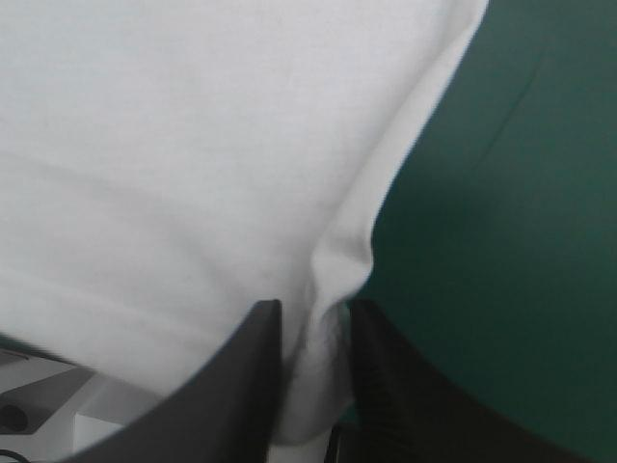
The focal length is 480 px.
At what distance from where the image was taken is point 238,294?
0.544ft

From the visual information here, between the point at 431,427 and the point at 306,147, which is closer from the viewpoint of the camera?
the point at 431,427

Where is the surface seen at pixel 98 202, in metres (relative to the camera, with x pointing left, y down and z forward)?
(0.074, -0.003, 0.170)

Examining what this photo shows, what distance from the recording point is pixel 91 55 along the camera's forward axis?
16.4cm

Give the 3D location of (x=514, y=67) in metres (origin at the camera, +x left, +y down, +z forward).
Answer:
(-0.066, -0.045, 0.153)

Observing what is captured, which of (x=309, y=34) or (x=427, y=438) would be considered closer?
(x=427, y=438)

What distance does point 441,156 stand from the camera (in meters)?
0.162

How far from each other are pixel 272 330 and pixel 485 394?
119mm

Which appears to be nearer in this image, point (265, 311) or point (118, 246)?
point (265, 311)

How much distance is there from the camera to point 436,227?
6.63 inches

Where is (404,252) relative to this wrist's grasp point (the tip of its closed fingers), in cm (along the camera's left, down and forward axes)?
(-3.4, -1.7, 5.0)

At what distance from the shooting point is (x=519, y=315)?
173 millimetres

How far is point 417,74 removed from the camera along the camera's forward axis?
6.07 inches

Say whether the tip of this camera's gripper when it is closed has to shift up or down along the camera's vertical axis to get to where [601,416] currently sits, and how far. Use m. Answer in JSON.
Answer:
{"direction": "down", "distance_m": 0.045}

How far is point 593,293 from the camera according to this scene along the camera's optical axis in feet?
0.552

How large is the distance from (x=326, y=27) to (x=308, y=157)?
42 millimetres

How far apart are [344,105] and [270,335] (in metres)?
0.087

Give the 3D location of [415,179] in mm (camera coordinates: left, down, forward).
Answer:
(-38, -10, 165)

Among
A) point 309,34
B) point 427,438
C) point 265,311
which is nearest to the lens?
point 427,438

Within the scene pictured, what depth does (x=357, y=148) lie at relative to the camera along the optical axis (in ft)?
0.530

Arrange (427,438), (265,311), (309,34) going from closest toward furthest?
(427,438)
(265,311)
(309,34)

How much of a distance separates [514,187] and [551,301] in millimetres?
44

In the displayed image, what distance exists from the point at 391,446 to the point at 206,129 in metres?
0.122

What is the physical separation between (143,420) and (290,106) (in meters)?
0.113

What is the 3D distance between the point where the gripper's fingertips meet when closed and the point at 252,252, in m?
0.050

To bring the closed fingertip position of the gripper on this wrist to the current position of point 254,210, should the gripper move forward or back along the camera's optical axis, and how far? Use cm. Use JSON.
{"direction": "forward", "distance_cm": 4.2}

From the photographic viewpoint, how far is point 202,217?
16.5cm
